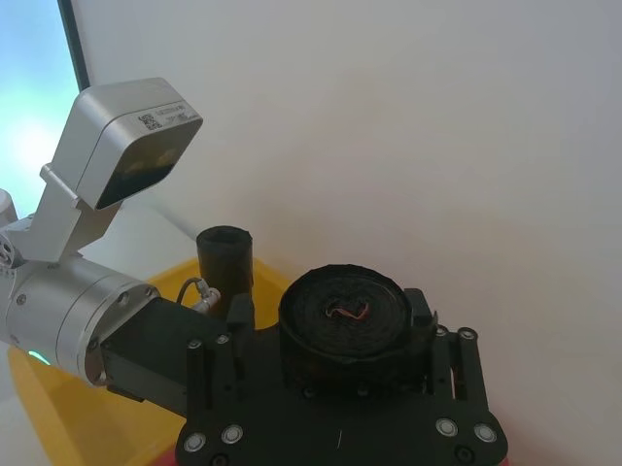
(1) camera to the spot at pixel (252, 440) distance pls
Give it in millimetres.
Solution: 104 millimetres
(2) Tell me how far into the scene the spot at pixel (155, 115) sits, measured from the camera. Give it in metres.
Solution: 0.161 metres
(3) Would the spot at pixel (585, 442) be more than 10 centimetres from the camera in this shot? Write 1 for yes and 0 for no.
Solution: 1
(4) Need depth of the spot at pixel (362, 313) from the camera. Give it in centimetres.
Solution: 13.3 centimetres
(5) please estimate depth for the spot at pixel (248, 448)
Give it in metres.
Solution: 0.102 metres
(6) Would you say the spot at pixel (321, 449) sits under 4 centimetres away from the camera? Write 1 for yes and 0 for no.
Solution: 0
